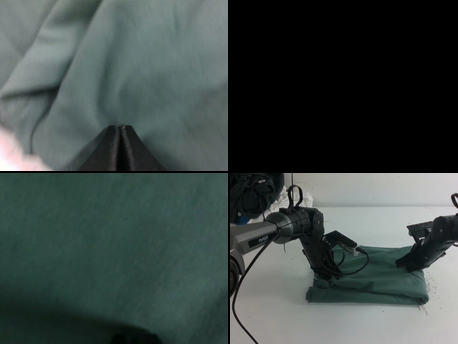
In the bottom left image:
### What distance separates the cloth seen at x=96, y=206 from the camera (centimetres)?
About 11.8 centimetres.

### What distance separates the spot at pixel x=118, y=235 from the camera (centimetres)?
About 11.8 centimetres.

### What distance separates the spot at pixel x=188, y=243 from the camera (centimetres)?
About 11.8 centimetres.

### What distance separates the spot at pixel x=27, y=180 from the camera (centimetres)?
About 11.8 centimetres.

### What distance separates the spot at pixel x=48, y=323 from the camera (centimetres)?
About 12.2 centimetres.

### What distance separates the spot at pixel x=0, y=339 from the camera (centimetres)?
About 12.3 centimetres.

